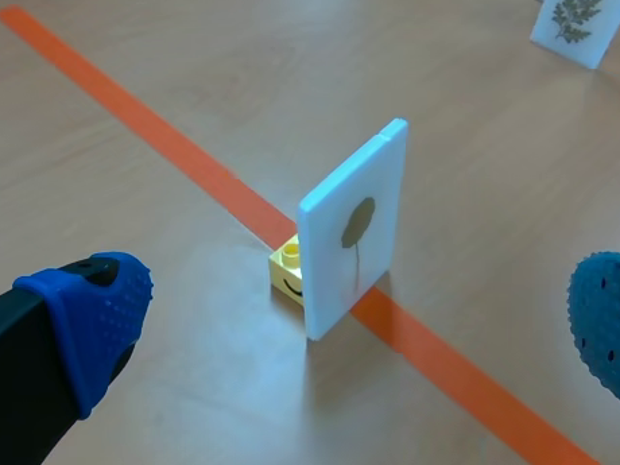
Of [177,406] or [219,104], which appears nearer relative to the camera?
[177,406]

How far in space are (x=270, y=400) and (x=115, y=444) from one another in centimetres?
5.9

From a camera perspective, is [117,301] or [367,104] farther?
[367,104]

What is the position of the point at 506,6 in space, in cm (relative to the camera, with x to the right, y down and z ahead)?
(15.2, -17.6, 41.3)

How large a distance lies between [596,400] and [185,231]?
0.194 meters

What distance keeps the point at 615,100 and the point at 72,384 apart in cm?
35.9

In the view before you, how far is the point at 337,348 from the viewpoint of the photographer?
219 millimetres

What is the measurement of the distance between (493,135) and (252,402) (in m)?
0.206

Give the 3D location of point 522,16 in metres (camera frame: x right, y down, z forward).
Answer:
(0.161, -0.164, 0.403)

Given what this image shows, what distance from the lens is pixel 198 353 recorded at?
0.709 ft

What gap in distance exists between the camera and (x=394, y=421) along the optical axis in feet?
0.658

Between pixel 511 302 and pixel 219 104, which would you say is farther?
pixel 219 104

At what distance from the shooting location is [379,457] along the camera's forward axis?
0.192 metres

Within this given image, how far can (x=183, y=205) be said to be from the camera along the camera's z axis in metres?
0.266

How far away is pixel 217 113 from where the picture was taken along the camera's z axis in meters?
0.311

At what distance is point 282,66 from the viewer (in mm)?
341

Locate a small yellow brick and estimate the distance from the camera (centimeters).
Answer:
(285, 268), 22.8 centimeters

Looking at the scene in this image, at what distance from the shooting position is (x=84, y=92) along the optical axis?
1.052 feet
